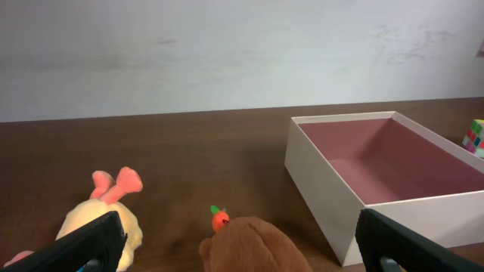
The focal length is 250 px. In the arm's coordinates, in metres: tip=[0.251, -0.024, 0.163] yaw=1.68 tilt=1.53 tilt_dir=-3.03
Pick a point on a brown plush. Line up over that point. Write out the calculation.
Brown plush: pixel (249, 246)
Where the gripper would land: below the picture
Offset right in the picture ≈ 0.008 m
Offset up in the picture ≈ 0.056 m
Picture right, in the arm's axes = (cos(yaw), sin(yaw)) = (cos(1.68), sin(1.68)) = (-0.109, 0.994)
Picture up, in the arm's axes = (-sin(yaw), cos(yaw)) = (-0.994, -0.109)
Move = offset right × picture right + offset up × picture up = 0.008 × (-0.109, 0.994) + 0.056 × (-0.994, -0.109) = (-0.057, 0.002) m
Goal = tip + move = (0.251, -0.024) + (-0.057, 0.002) = (0.194, -0.022) m
Distance to move = √((-0.057)² + 0.002²) = 0.057 m
Already lined up (within 0.02 m)? 0.057 ≥ 0.02, so no
